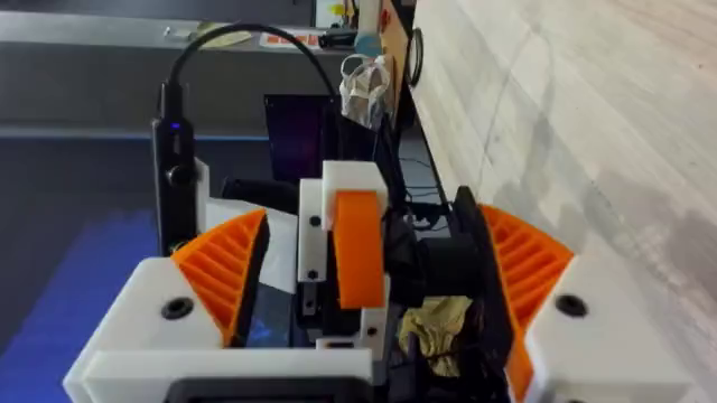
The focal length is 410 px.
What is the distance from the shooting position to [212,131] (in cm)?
303.6

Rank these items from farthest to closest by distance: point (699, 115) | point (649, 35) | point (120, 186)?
1. point (120, 186)
2. point (649, 35)
3. point (699, 115)

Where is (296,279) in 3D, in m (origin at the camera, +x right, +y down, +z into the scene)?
(-0.049, 0.061, 0.296)

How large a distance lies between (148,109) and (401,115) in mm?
2229

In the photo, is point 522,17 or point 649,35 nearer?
point 649,35

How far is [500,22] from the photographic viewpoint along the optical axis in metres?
0.41

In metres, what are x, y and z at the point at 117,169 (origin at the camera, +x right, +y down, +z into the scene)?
(-1.729, -0.182, 2.871)

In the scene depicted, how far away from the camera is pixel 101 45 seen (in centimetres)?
253.3

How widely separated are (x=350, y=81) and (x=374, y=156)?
509 millimetres

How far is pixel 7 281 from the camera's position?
2.31 metres

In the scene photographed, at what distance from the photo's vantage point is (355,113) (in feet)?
4.58

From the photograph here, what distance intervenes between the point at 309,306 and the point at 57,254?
279.0cm

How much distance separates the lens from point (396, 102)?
1.38 m

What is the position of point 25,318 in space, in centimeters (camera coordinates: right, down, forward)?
(-180.8, 65.9, 218.5)

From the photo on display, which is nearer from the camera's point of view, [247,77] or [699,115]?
[699,115]

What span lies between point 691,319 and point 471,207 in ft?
0.91

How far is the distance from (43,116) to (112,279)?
4.760 feet

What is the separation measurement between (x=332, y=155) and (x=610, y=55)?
914mm

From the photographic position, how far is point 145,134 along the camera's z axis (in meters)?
3.04

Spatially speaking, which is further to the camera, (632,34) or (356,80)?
(356,80)

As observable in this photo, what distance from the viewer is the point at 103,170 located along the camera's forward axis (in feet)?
9.39

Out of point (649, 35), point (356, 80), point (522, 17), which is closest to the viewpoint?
point (649, 35)

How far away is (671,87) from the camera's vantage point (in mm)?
212
